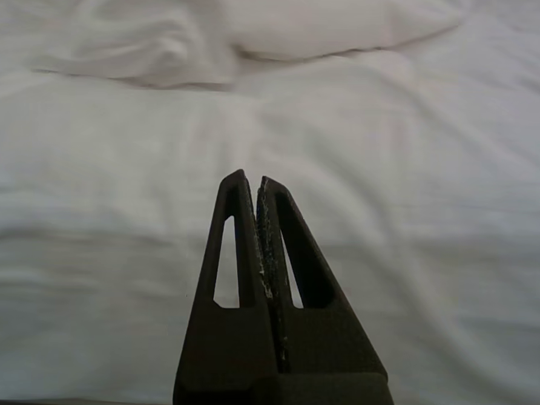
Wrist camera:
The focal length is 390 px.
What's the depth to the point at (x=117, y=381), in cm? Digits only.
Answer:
35.3
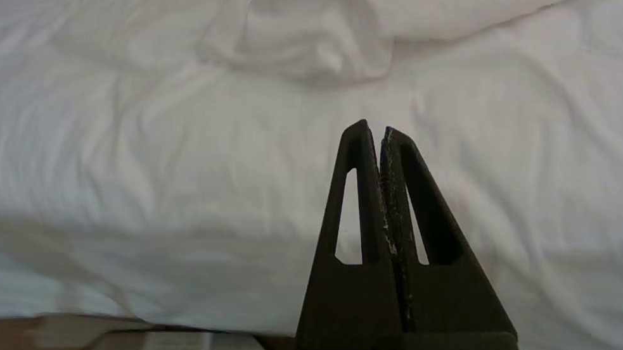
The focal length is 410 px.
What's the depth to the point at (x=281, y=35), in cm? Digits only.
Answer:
36.5
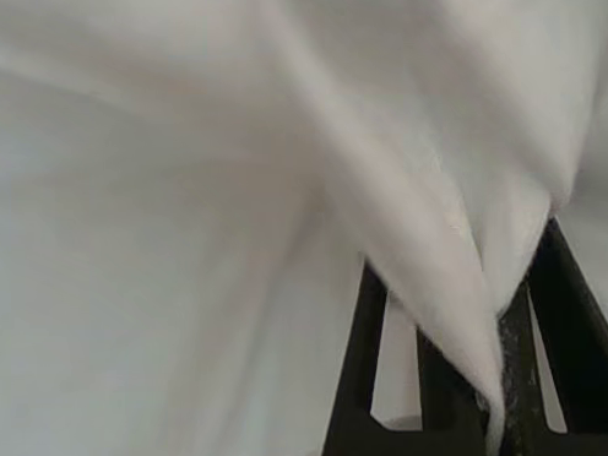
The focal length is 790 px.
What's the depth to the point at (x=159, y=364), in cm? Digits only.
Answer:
29.7
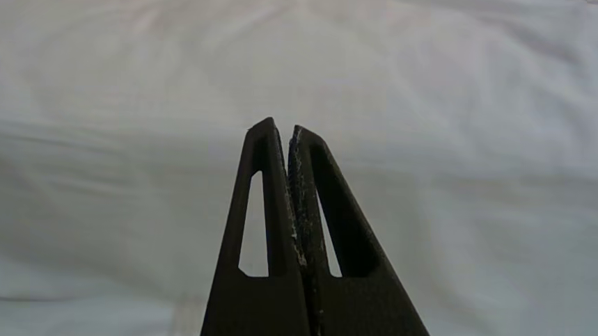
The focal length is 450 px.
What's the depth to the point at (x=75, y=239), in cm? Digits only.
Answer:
36.7
